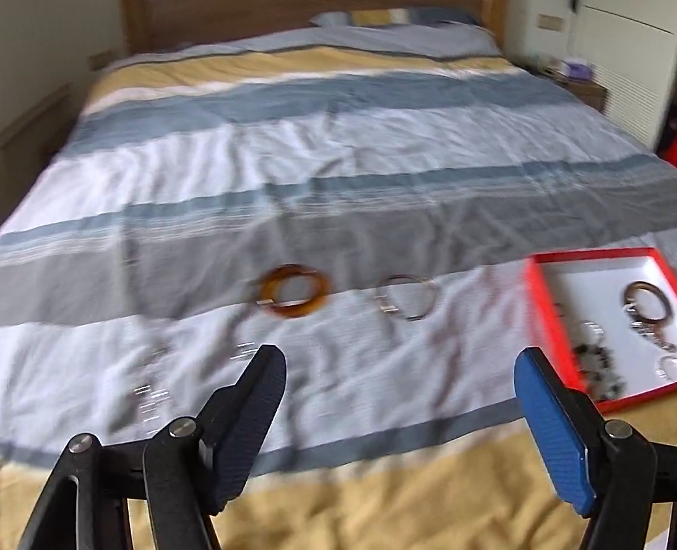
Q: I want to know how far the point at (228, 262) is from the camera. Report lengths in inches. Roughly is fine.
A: Roughly 20 inches.
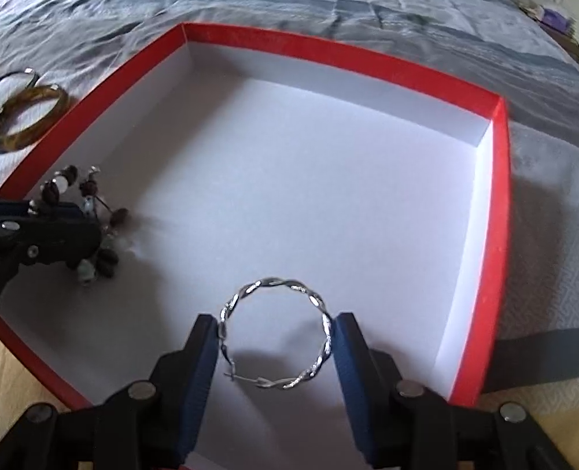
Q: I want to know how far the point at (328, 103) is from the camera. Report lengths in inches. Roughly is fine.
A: Roughly 8 inches.
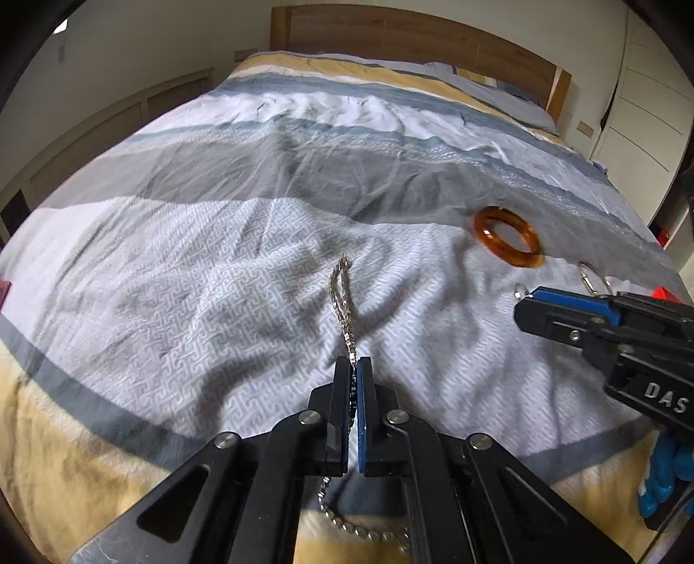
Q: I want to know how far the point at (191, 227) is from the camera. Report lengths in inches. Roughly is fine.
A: Roughly 7 inches.
